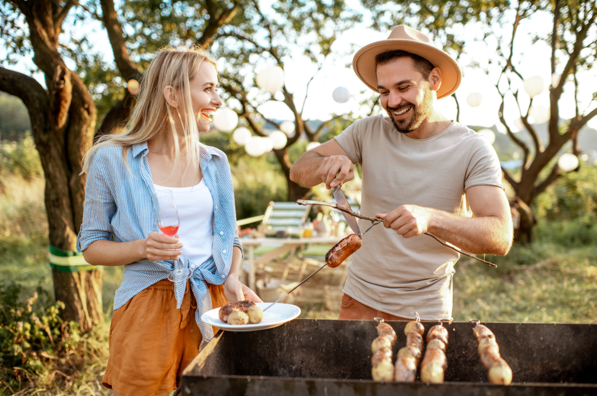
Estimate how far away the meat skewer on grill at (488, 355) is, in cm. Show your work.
Edge pixels: (475, 319), (502, 384)
Actual size: about 23.4 cm
Size in pixels = sqrt((502 - 475)^2 + (384 - 319)^2) = 70 px
Focal length: about 410 px
Distance = focal length * actual size / size in pixels = 410 * 23.4 / 70 = 137.1 cm
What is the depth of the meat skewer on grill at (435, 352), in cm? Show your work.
Edge pixels: (441, 322), (435, 383)
Actual size: about 20.5 cm
Size in pixels = sqrt((441 - 435)^2 + (383 - 322)^2) = 61 px
Distance = focal length * actual size / size in pixels = 410 * 20.5 / 61 = 137.8 cm
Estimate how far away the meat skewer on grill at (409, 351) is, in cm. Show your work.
Edge pixels: (416, 312), (397, 381)
Actual size: about 24.9 cm
Size in pixels = sqrt((416 - 397)^2 + (381 - 312)^2) = 72 px
Distance = focal length * actual size / size in pixels = 410 * 24.9 / 72 = 141.8 cm
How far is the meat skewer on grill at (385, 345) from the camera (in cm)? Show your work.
Edge pixels: (383, 318), (379, 381)
Actual size: about 21.5 cm
Size in pixels = sqrt((383 - 379)^2 + (381 - 318)^2) = 63 px
Distance = focal length * actual size / size in pixels = 410 * 21.5 / 63 = 139.9 cm
